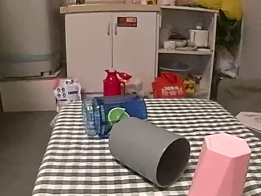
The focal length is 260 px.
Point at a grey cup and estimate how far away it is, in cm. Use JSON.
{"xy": [148, 157], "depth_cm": 32.0}
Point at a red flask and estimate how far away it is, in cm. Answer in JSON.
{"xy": [110, 82], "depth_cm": 166.4}
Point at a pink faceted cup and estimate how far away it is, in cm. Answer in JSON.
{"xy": [218, 181], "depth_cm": 24.6}
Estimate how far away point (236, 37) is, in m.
2.065
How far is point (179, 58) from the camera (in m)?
2.141
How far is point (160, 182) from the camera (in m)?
0.342
